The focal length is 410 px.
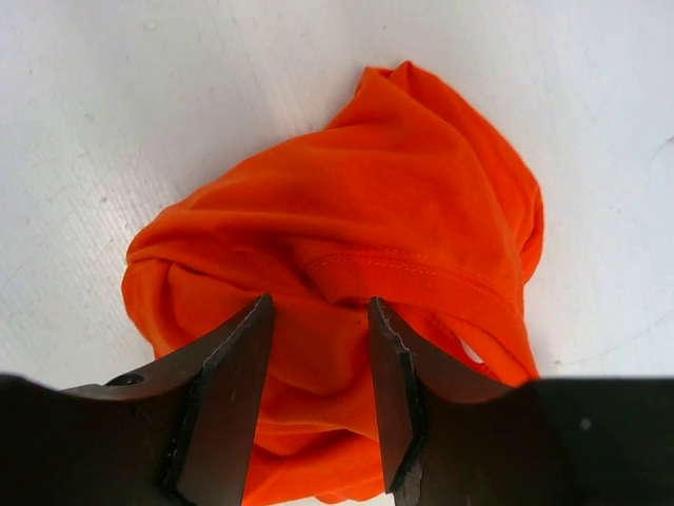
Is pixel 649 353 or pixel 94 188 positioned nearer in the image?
pixel 94 188

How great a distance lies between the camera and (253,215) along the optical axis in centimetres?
15.8

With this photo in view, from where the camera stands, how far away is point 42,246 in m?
0.213

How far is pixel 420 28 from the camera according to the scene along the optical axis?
222mm

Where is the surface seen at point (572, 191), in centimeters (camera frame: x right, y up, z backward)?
(15.1, 4.4, -26.4)

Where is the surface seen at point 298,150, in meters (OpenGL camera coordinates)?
(-0.017, 0.048, -0.182)

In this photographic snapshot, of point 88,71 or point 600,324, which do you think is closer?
point 88,71

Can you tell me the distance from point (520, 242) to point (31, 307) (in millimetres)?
272

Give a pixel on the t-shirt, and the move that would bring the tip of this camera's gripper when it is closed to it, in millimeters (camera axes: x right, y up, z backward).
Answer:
[348, 211], offset (11, 36, -15)

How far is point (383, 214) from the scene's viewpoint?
168 mm

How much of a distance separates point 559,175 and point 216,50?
21.5 cm

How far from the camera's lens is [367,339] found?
0.537 ft

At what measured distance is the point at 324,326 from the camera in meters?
0.159

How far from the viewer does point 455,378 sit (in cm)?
7.8

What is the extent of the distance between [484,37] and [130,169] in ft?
0.677

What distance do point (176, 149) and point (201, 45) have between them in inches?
2.08

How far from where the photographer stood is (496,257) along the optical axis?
188 mm
